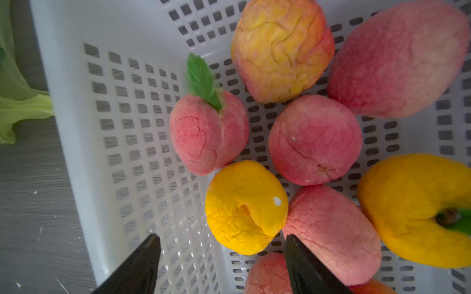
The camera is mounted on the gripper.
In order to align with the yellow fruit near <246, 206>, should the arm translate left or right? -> Right.
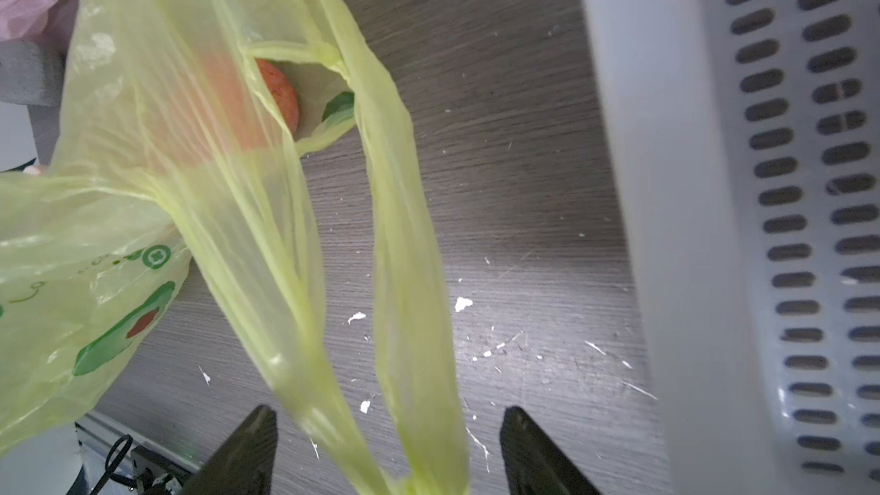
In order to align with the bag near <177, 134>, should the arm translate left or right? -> Left.
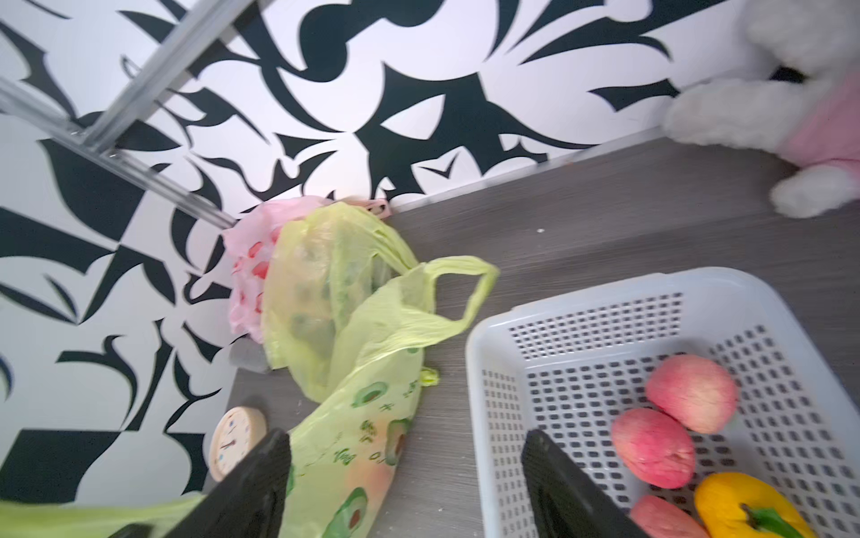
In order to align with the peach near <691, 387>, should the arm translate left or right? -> Right.
